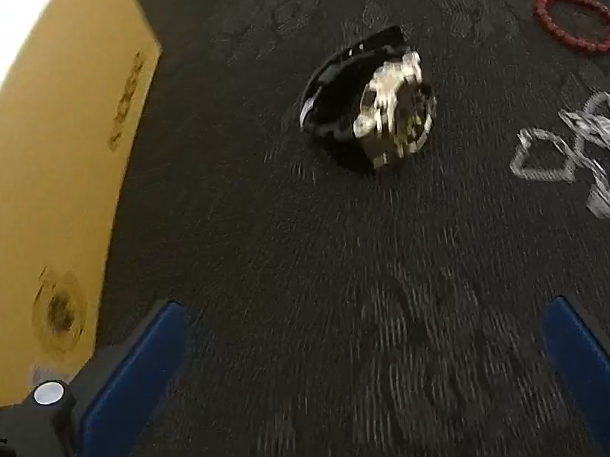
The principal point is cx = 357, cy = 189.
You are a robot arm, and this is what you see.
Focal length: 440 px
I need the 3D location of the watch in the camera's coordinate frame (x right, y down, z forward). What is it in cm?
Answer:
(0.4, -3.1, 19.2)
